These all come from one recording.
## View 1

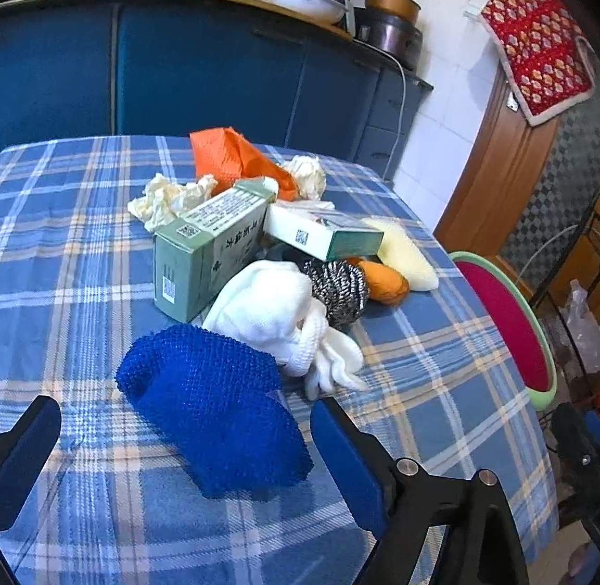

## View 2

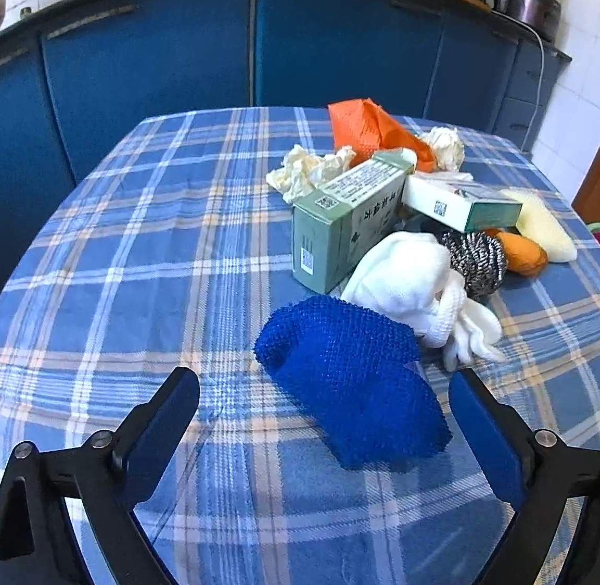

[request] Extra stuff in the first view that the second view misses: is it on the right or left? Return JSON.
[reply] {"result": "right"}
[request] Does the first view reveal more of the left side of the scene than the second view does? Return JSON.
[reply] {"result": "no"}
